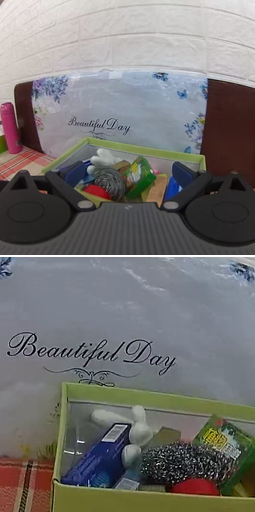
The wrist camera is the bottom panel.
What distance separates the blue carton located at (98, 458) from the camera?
29.0 centimeters.
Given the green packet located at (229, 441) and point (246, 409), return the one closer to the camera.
The green packet located at (229, 441).
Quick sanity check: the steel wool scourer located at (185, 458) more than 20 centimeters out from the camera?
Yep.
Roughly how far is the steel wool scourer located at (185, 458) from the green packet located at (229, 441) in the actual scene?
5.7 centimeters.
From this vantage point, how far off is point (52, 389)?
37.9 centimeters.
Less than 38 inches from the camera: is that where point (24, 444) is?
Yep.
